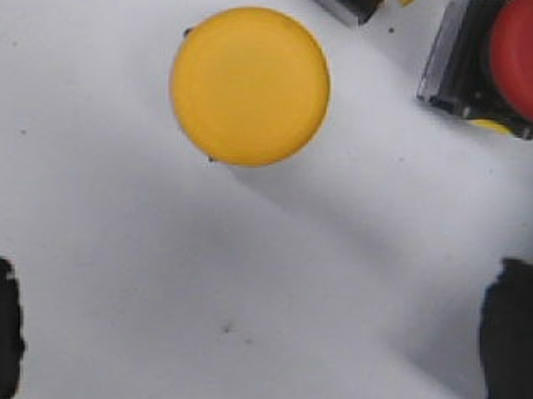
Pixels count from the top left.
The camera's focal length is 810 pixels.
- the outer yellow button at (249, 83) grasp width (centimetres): 4
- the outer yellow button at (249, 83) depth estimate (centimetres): 19
